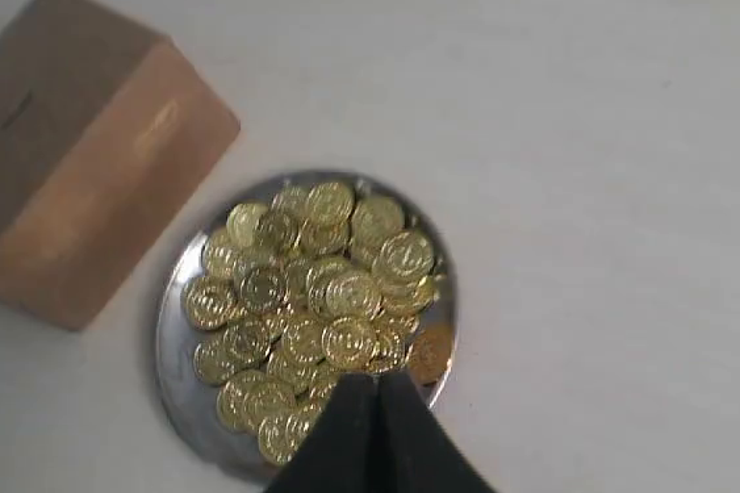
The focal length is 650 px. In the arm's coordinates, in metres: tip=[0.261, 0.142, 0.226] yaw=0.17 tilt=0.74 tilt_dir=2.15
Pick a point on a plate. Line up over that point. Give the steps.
Plate: pixel (176, 387)
Spot straight below the gripper: (524, 442)
Offset right in the image: about -0.212 m
Offset up in the image: about 0.032 m
Image right, in the arm's axes = (cos(yaw), sin(yaw)) = (cos(0.17), sin(0.17)) = (0.986, 0.169)
Image up, in the arm's axes = (-sin(yaw), cos(yaw)) = (-0.169, 0.986)
Move = offset right * image right + offset up * image up = -0.212 * (0.986, 0.169) + 0.032 * (-0.169, 0.986) = (-0.214, -0.004) m
Goal = tip + move = (0.261, 0.142) + (-0.214, -0.004) = (0.047, 0.138) m
Length of the move = sqrt((-0.214)^2 + (-0.004)^2) = 0.214 m
Lined up already (within 0.02 m)? 0.214 >= 0.02, so no
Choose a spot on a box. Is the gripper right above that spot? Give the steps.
Box: pixel (70, 149)
Spot straight below the gripper: (524, 442)
Offset right in the image: about -0.238 m
Offset up in the image: about 0.160 m
Image right, in the arm's axes = (cos(yaw), sin(yaw)) = (cos(0.17), sin(0.17)) = (0.986, 0.169)
Image up, in the arm's axes = (-sin(yaw), cos(yaw)) = (-0.169, 0.986)
Move = offset right * image right + offset up * image up = -0.238 * (0.986, 0.169) + 0.160 * (-0.169, 0.986) = (-0.262, 0.118) m
Goal = tip + move = (0.261, 0.142) + (-0.262, 0.118) = (-0.001, 0.260) m
Length of the move = sqrt((-0.262)^2 + 0.118^2) = 0.287 m
Lined up (within 0.02 m)? 0.287 >= 0.02, so no
